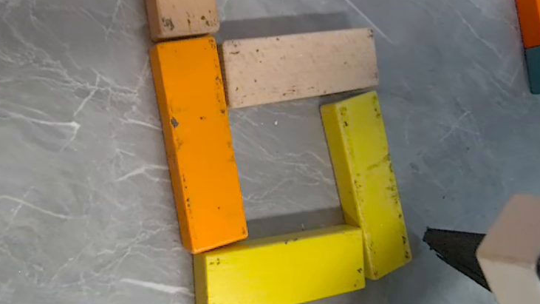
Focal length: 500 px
What size is the long yellow block seen at (355, 131) along its longest edge? I need it in cm. Number only. 8.9
how wide the long yellow block seen at (355, 131) is? I need it in cm. Number only. 3.2
